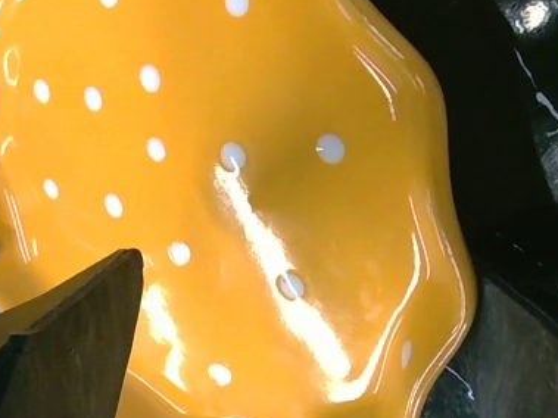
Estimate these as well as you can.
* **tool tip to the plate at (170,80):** 6.1 cm
